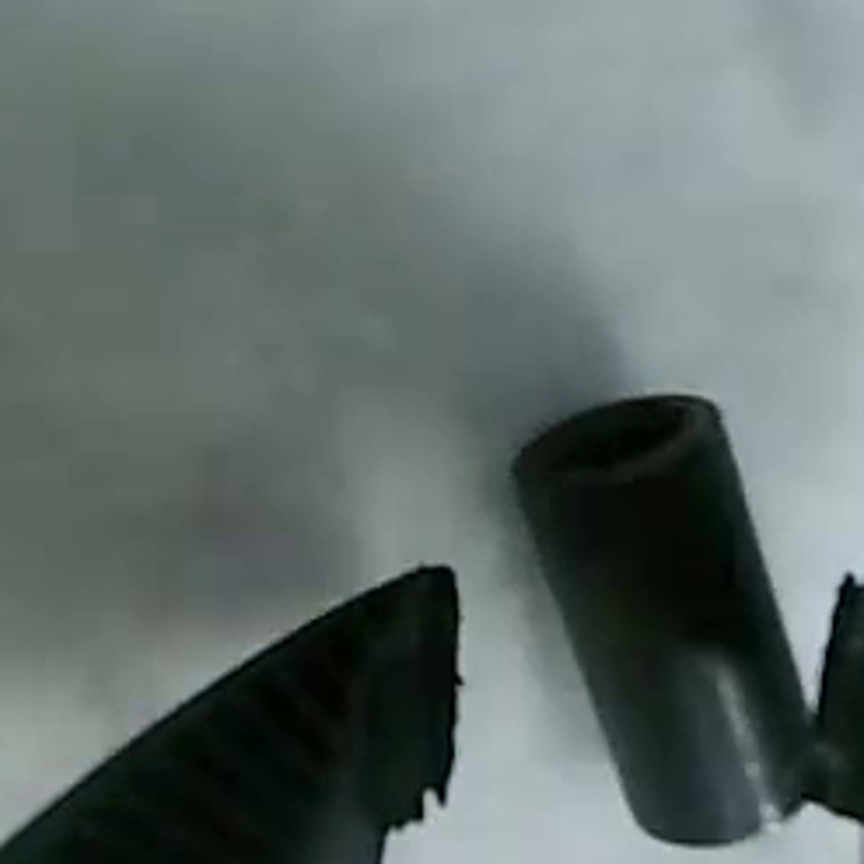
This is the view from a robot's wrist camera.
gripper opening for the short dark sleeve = 1.6 centimetres.
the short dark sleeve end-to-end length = 3.4 centimetres.
